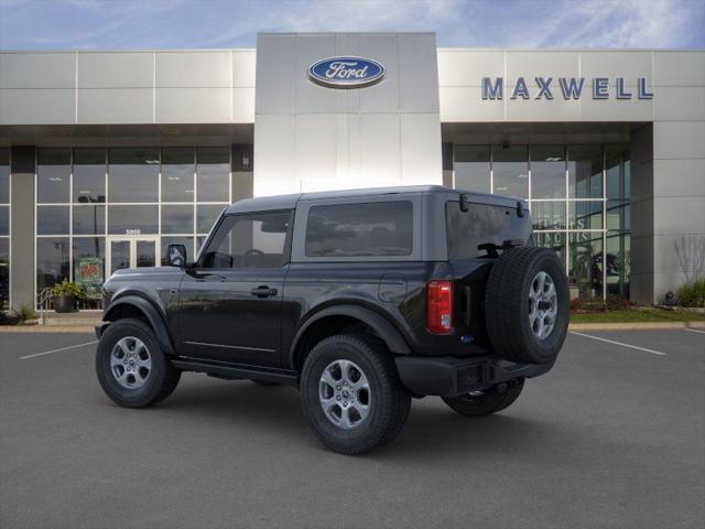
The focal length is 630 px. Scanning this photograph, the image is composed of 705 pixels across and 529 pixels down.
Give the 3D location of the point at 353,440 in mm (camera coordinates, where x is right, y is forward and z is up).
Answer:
(4, 4496, -1247)

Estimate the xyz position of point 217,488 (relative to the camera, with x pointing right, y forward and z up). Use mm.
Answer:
(-825, 3873, -1371)

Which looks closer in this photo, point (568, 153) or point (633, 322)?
point (633, 322)

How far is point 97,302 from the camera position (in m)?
20.7

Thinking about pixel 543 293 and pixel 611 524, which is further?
pixel 543 293

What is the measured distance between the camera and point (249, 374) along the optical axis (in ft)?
17.4

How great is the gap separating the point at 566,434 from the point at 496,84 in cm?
1521

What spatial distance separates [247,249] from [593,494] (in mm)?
3323

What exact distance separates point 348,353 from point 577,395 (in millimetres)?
3513

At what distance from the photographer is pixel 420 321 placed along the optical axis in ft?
14.0

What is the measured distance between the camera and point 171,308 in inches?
231

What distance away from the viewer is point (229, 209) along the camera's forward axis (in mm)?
5656

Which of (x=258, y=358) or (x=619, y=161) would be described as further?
(x=619, y=161)

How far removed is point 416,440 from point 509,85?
15765 mm

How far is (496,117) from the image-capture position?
18688mm

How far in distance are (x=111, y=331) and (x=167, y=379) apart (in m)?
0.81

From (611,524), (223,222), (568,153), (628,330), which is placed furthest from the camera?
(568,153)

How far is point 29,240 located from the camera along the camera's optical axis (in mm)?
21078

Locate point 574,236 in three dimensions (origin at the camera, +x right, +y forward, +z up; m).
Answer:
(7.68, 21.91, 0.97)

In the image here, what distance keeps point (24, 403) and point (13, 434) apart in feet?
4.53

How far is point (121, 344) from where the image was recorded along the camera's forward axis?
6203mm

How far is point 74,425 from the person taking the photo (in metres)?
5.47

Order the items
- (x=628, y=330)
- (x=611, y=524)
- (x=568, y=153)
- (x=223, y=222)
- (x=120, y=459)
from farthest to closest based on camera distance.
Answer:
1. (x=568, y=153)
2. (x=628, y=330)
3. (x=223, y=222)
4. (x=120, y=459)
5. (x=611, y=524)
